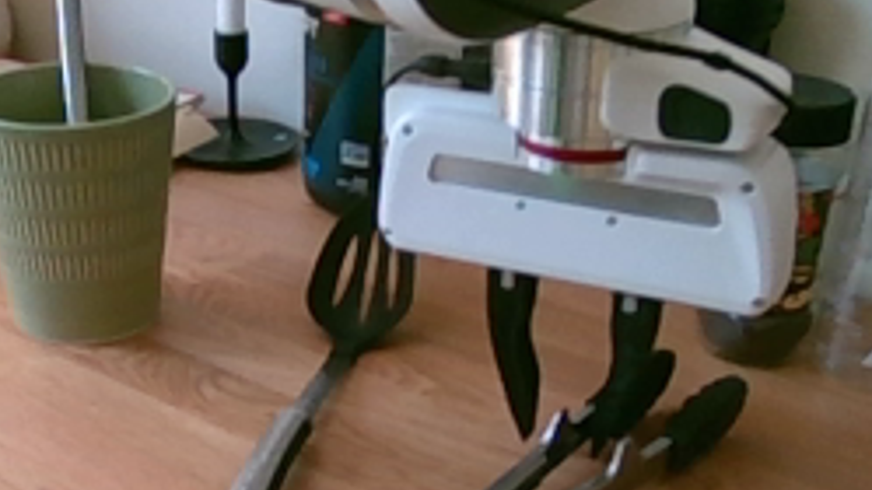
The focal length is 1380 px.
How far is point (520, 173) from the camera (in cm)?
64.8
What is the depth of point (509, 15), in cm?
52.2
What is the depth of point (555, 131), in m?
0.600
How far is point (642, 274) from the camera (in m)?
0.634
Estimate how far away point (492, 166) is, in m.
0.654
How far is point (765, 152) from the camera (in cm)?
58.7
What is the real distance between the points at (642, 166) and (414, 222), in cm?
12.4
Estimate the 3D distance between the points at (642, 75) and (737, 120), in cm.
4.3
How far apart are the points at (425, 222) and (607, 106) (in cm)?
12.4
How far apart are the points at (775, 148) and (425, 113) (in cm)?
16.1
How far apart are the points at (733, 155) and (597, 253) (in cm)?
8.2
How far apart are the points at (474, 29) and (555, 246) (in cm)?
15.1
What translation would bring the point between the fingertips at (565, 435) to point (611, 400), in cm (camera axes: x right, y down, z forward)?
1.6, -1.7, -3.6
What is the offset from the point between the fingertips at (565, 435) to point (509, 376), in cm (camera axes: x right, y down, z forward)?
-3.1, -3.0, -1.1
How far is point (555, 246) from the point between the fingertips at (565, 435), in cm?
11.1
